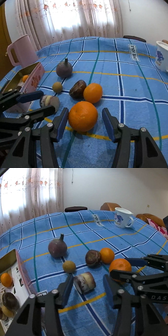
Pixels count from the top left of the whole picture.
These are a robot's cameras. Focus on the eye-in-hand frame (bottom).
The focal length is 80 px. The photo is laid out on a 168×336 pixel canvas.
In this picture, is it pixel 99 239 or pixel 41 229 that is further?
pixel 41 229

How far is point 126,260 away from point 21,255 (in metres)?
0.300

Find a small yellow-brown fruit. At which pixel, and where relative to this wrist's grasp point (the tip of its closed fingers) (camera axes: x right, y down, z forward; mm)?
(69,266), offset (-36, -13, 27)

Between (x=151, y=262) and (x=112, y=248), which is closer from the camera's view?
(x=151, y=262)

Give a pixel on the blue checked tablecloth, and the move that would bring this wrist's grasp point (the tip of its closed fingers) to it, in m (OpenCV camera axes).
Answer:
[116,235], offset (0.124, -0.111, 0.170)

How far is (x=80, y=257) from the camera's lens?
0.200 metres

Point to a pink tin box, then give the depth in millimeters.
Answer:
(21, 270), 114 millimeters

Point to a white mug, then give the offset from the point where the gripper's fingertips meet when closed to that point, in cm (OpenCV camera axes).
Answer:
(123, 218), offset (19.0, -21.8, 21.0)

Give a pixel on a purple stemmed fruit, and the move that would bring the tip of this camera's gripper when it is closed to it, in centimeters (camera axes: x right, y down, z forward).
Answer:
(57,248), offset (-6.8, -5.1, 4.8)

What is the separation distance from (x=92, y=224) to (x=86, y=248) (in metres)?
0.198

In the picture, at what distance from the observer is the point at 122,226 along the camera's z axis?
37.4cm

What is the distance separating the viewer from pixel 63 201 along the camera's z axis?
2.069 m

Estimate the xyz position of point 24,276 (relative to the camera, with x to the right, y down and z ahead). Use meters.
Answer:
(-0.109, 0.043, 0.108)

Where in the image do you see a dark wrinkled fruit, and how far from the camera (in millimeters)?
(92,258), 167 millimeters

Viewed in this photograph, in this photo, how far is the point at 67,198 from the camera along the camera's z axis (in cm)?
204.5

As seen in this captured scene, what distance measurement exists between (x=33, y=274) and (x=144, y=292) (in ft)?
0.681

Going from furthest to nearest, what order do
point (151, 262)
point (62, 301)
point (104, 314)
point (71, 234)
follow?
point (71, 234) → point (151, 262) → point (104, 314) → point (62, 301)

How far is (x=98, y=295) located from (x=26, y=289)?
12.0 centimetres

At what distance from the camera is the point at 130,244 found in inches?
9.62

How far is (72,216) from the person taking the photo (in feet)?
1.174

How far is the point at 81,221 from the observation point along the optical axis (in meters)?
0.369

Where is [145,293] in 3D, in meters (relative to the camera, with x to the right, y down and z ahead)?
(0.067, 0.044, 0.057)

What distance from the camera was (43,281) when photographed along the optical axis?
143mm
